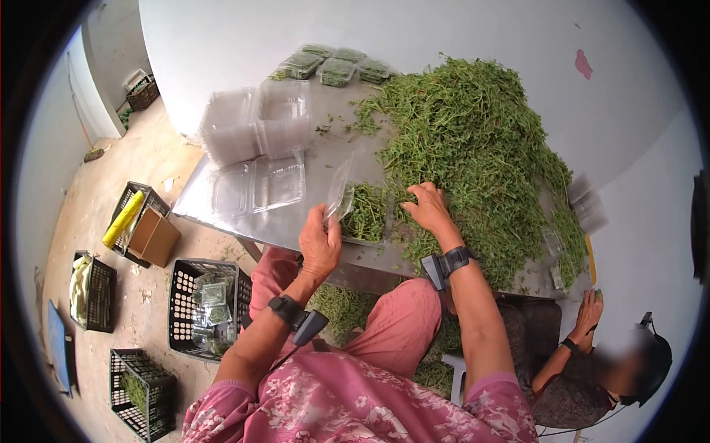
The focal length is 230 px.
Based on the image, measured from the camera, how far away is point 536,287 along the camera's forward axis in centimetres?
50.7

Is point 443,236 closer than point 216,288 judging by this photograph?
Yes

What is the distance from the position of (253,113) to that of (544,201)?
0.973 metres

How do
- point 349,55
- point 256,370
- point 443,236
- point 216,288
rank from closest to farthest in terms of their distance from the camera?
point 256,370 → point 443,236 → point 349,55 → point 216,288

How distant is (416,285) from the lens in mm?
426

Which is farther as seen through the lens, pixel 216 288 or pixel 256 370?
pixel 216 288

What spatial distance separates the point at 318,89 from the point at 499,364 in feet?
2.716

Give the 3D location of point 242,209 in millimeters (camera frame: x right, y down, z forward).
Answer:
(-243, -38, 410)

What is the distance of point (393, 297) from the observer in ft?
1.483

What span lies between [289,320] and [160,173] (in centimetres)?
182.9

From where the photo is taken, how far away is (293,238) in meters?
0.433

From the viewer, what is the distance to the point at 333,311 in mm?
1110

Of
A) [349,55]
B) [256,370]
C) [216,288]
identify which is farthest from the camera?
[216,288]

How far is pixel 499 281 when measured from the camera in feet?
1.524

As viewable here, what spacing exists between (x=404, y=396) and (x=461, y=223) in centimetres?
41.2

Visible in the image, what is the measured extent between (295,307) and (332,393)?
155mm

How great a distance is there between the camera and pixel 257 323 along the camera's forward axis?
0.310m

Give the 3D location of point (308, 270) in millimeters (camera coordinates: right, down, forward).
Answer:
(-93, 72, 375)

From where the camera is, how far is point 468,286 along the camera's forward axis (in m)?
0.353

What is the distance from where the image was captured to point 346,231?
415 mm

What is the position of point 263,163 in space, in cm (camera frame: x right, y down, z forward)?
(-22.7, -14.7, 46.7)

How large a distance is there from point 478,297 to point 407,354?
0.585 feet
